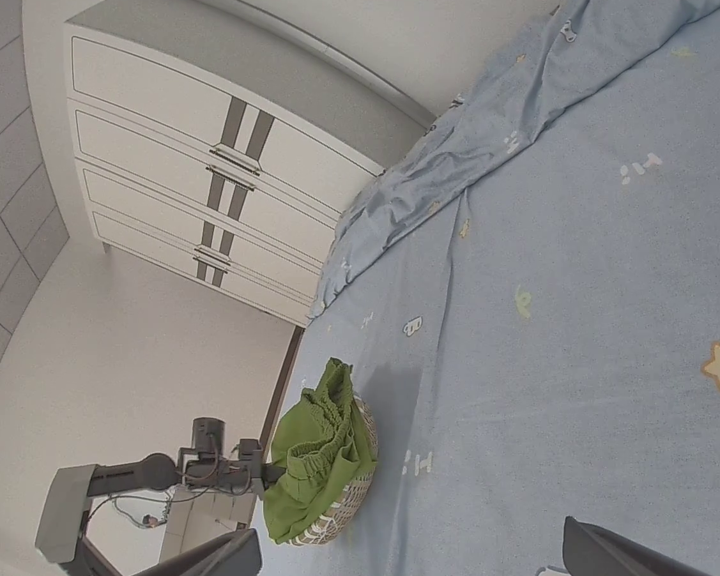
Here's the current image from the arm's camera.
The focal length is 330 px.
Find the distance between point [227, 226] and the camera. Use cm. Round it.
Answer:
184
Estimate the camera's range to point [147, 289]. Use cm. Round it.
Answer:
337
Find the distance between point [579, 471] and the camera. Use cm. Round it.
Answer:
20
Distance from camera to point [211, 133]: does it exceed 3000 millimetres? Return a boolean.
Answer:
false
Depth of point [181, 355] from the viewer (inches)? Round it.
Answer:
127
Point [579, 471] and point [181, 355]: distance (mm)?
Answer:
3695
